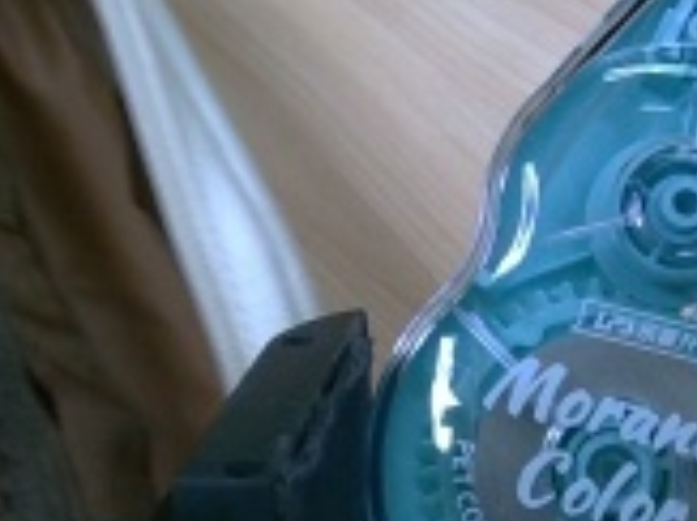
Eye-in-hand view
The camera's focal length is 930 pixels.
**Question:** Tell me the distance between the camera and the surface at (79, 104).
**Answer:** Roughly 291 millimeters.

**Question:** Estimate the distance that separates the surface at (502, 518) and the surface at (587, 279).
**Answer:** approx 25 millimeters

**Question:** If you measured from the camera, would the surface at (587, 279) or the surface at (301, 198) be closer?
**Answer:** The surface at (587, 279) is the nearer one.

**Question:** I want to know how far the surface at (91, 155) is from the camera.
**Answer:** Around 283 millimeters.

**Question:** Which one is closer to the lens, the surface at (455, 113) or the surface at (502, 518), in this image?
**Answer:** The surface at (502, 518) is in front.

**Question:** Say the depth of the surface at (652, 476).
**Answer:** Depth: 86 millimeters.

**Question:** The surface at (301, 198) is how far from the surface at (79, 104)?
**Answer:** approx 73 millimeters

